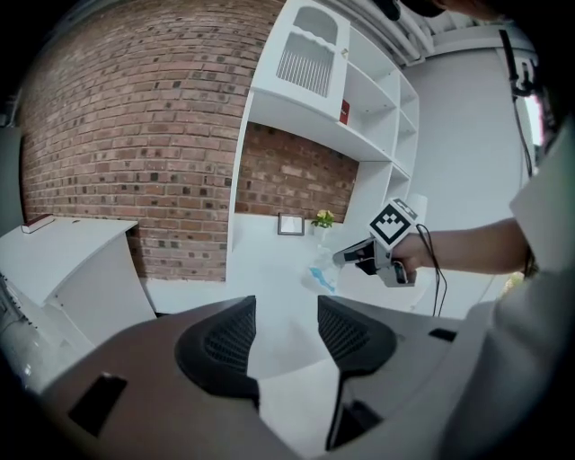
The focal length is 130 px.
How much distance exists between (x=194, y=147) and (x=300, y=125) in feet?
1.616

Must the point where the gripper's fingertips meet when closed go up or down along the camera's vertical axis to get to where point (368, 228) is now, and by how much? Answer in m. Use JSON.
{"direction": "up", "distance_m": 0.054}

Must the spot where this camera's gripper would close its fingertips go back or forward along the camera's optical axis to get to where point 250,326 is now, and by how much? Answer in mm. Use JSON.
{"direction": "back", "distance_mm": 25}

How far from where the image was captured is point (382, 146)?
23.13 inches

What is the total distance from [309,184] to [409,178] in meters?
0.665

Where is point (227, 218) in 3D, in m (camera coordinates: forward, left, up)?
(0.688, 0.315, 0.055)

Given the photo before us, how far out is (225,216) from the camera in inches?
26.79

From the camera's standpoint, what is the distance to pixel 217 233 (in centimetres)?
69.7

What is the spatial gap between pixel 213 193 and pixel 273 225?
34.6 cm

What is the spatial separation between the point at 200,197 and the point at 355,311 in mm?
741

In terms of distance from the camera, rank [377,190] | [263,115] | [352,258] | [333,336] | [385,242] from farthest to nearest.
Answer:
[377,190], [263,115], [352,258], [385,242], [333,336]

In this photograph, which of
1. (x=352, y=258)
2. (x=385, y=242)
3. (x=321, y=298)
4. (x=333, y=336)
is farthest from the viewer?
(x=352, y=258)

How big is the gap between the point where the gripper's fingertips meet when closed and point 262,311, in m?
0.194

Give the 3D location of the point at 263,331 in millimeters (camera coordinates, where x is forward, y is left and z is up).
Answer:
(209, 42, -186)

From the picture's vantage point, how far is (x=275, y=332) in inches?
8.34

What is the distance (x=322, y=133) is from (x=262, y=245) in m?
0.548

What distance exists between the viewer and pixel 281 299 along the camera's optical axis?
0.969 ft

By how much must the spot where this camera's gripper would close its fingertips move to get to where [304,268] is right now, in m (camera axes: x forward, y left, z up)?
(0.333, -0.049, -0.078)

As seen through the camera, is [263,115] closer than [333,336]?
No

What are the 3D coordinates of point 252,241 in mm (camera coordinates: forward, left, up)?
(559, 147, -51)

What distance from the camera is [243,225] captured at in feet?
2.114

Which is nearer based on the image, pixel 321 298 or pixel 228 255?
pixel 321 298

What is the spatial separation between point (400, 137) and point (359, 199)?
584mm

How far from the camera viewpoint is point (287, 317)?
0.250 meters

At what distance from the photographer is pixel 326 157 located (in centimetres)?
75.7

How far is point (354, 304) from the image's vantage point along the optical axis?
7.4 centimetres
